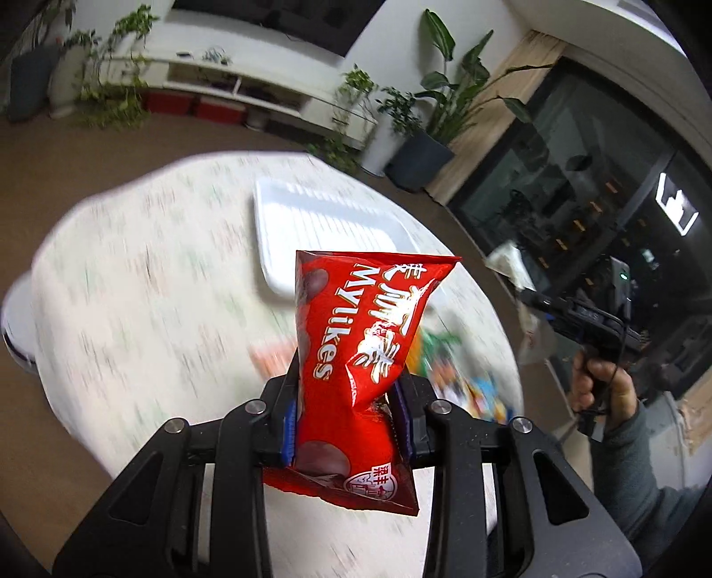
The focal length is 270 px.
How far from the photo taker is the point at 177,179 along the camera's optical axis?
0.304m

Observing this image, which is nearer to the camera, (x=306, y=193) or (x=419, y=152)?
(x=306, y=193)

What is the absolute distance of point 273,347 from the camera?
0.777 feet

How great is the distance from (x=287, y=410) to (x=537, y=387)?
2146 mm

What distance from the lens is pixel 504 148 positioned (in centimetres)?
219.4

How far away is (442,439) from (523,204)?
10.398 ft

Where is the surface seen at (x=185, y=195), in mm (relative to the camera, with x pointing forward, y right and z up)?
(294, -206, 115)

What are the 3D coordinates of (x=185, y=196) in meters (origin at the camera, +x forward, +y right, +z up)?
(0.294, -0.206, 0.113)

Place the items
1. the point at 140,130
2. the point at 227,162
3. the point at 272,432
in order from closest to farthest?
the point at 272,432 < the point at 227,162 < the point at 140,130

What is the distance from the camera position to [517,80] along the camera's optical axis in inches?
65.52

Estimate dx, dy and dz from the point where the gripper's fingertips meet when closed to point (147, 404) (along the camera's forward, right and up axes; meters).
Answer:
(0.013, -0.143, -0.050)

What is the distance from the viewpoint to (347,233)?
0.423 meters

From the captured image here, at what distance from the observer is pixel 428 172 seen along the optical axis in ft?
7.160

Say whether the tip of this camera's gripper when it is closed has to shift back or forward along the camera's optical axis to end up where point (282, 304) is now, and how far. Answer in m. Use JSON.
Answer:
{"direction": "forward", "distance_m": 0.143}

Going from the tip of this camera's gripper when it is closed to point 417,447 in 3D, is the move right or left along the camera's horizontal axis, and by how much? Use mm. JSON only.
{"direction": "right", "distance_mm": 20}

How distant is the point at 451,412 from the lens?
0.239ft

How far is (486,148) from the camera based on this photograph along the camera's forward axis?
2162mm

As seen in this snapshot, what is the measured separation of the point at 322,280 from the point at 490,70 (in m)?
3.014

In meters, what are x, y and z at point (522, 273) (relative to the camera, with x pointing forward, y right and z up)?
(0.305, 0.228, 0.016)

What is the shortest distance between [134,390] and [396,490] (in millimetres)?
185

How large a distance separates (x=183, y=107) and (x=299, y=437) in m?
2.034

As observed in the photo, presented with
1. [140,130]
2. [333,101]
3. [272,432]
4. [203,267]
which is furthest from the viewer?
[333,101]

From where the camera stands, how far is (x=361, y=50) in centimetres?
150.2

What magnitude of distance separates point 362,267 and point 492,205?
10.333ft

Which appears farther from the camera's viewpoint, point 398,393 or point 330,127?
point 330,127

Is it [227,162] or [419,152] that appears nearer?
[227,162]

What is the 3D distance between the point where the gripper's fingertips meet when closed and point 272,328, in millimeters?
138
